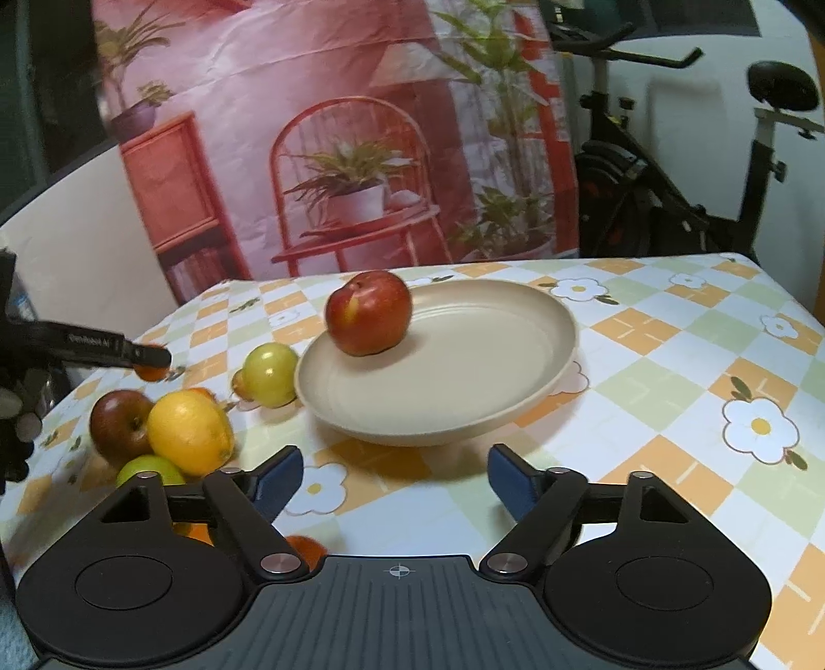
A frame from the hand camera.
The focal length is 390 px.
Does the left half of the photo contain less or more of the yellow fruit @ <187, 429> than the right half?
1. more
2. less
1
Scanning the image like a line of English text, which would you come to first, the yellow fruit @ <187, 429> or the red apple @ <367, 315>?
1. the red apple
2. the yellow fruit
2
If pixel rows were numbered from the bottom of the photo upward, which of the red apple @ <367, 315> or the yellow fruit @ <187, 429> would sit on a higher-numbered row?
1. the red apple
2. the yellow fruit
1
